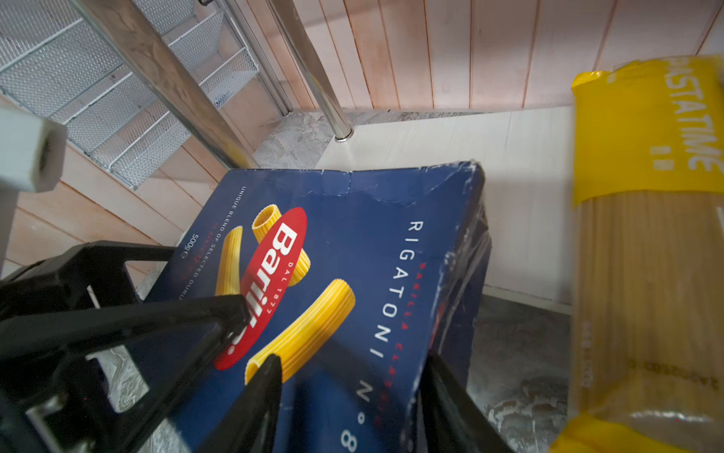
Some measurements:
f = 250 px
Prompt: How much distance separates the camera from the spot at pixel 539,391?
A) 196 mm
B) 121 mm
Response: A)

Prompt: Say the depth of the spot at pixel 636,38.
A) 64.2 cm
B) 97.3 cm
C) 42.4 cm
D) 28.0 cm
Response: D)

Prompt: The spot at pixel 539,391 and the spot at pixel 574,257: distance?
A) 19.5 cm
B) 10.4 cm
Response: B)

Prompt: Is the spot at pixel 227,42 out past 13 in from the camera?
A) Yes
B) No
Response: A)

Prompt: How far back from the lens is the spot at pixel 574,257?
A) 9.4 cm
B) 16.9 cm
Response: B)

